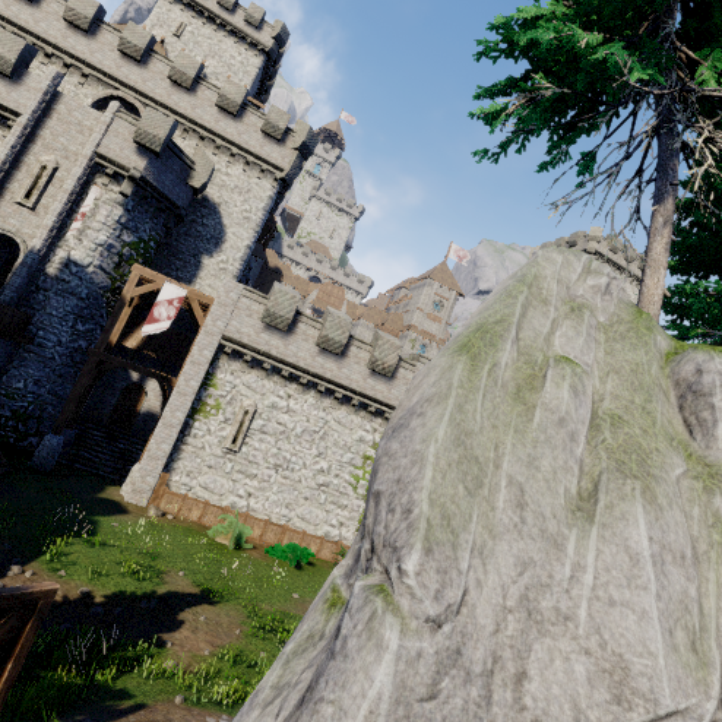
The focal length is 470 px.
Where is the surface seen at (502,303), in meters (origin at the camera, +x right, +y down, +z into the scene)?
(1.15, -0.49, 3.83)

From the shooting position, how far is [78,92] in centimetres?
2538

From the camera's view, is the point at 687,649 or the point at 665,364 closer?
the point at 687,649

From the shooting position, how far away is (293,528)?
23512 millimetres

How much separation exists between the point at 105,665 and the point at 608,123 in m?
13.8

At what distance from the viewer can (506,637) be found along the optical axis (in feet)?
7.11

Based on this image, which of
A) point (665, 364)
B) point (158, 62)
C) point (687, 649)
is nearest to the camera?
point (687, 649)

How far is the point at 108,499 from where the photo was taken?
1976 cm

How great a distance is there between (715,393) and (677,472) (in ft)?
2.63

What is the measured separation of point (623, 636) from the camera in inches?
86.7

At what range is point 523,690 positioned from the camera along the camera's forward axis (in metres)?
2.09

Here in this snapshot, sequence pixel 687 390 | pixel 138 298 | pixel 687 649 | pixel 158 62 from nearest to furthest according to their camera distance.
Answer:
pixel 687 649
pixel 687 390
pixel 138 298
pixel 158 62

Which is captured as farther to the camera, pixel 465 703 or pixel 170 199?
pixel 170 199

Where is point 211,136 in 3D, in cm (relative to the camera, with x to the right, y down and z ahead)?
(-928, -1390, 2776)

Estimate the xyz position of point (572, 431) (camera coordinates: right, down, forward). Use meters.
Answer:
(1.26, 0.41, 2.87)

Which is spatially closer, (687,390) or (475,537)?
(475,537)

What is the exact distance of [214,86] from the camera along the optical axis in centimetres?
2783

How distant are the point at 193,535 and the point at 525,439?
1978 centimetres

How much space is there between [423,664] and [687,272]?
37.9ft

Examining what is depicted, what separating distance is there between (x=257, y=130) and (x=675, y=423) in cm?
3082

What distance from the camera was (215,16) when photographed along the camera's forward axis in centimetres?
3952

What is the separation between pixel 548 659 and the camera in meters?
2.16

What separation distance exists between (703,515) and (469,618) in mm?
1588
